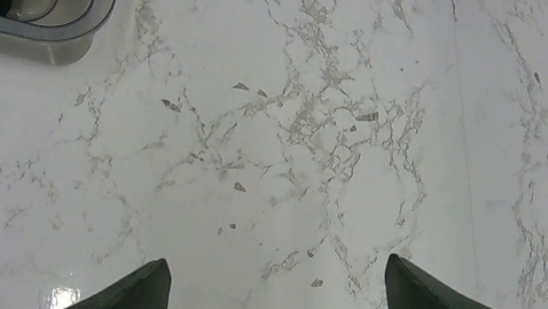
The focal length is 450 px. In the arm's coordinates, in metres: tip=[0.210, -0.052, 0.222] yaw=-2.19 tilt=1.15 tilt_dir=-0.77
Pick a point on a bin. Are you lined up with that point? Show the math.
Bin: at (45, 33)
Where the gripper would land, going straight down: (193, 300)
Error right in the image ≈ -0.107 m
Error up in the image ≈ 0.151 m
Image right, in the arm's axes = (cos(yaw), sin(yaw)) = (cos(-2.19), sin(-2.19)) = (-0.580, -0.814)
Image up, in the arm's axes = (-sin(yaw), cos(yaw)) = (0.814, -0.580)
Move = error right * image right + error up * image up = -0.107 * (-0.580, -0.814) + 0.151 * (0.814, -0.580) = (0.185, 0.000) m
New position = tip + move = (0.210, -0.052) + (0.185, 0.000) = (0.395, -0.052) m
Length of the move = sqrt(0.185^2 + 0.000^2) = 0.185 m
Lined up (within 0.02 m)? 0.185 >= 0.02, so no
